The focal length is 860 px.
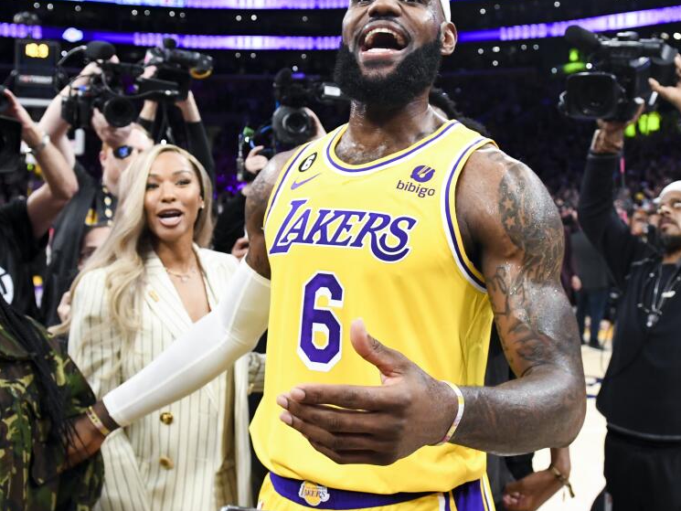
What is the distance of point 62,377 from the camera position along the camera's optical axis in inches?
88.5

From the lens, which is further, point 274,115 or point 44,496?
point 274,115

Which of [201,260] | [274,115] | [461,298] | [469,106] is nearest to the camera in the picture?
[461,298]

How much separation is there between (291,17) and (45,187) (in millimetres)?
29764

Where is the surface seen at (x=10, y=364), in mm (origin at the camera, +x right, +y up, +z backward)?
(-824, -272, -2118)

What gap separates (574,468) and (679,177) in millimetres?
19243

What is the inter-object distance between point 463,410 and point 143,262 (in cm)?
185

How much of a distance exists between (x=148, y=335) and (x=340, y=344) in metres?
1.16

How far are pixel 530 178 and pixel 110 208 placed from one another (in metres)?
3.01

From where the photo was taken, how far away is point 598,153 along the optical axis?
370cm

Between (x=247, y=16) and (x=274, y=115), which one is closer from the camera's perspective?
(x=274, y=115)

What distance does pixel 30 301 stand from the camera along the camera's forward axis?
11.4ft

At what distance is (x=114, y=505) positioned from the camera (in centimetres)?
261

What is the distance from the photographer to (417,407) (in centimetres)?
127

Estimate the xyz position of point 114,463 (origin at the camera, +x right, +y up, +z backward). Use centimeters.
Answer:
(-70, -64, -266)

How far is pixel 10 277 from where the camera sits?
10.6 ft

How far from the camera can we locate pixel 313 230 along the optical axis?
1.87 m

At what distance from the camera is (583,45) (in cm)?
342

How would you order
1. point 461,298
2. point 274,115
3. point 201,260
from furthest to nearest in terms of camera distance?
point 274,115, point 201,260, point 461,298

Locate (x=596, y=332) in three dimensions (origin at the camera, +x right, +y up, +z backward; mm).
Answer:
(3139, -940, -10900)

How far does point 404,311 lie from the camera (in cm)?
178

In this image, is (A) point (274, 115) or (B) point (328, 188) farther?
(A) point (274, 115)

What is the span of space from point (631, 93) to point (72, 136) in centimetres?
373
